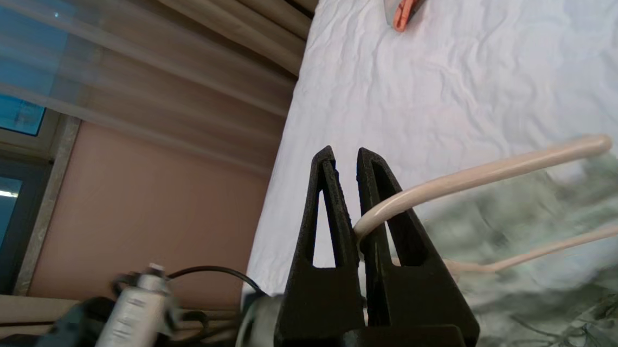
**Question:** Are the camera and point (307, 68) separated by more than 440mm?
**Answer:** Yes.

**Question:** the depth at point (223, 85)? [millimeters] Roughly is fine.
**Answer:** 1425mm.

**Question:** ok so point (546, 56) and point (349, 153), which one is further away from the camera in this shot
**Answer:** Point (349, 153).

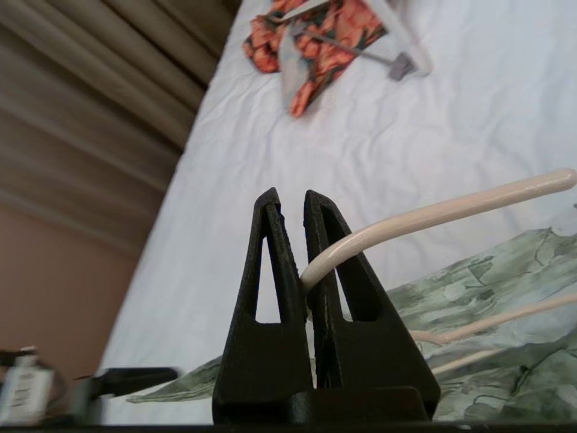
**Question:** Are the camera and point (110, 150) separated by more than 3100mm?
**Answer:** No.

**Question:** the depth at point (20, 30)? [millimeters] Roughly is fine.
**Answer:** 1124mm.

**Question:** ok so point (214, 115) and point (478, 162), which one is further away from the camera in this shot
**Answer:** Point (214, 115).

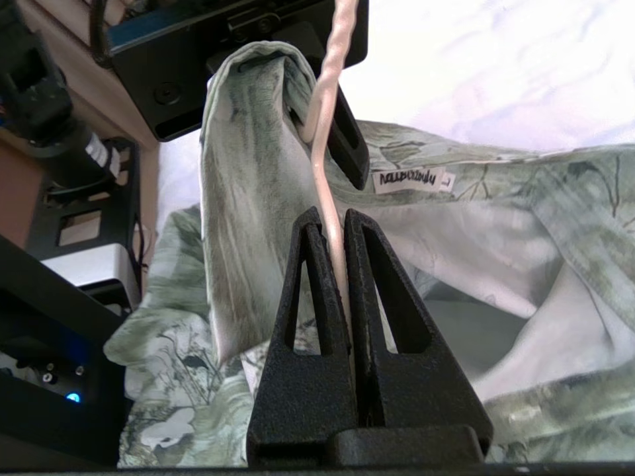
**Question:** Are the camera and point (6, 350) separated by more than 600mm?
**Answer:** No.

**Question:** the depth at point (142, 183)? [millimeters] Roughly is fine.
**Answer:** 638mm.

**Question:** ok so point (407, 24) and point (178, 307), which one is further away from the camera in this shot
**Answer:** Point (407, 24).

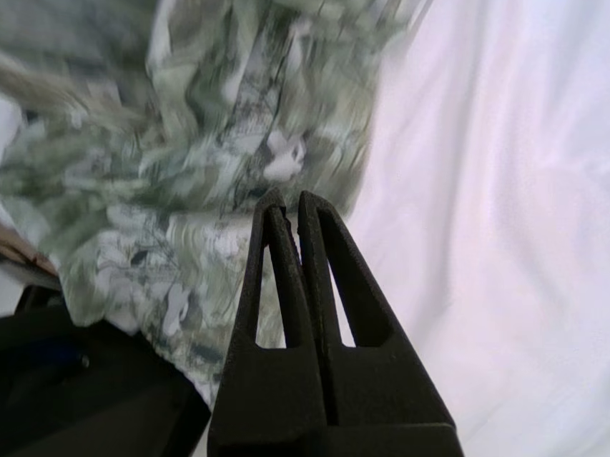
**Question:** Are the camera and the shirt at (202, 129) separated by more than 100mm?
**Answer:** Yes.

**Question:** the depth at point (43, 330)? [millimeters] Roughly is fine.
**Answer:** 386mm.

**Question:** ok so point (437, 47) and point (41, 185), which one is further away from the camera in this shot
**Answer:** Point (41, 185).

